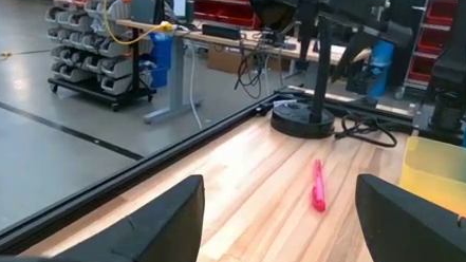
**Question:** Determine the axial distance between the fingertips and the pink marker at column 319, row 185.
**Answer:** Looks like 12.3in.

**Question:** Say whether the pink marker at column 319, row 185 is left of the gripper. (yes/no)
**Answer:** No.

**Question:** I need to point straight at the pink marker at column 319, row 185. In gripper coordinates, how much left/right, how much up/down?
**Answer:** You'd move 3.1in to the right and 6.6in down.

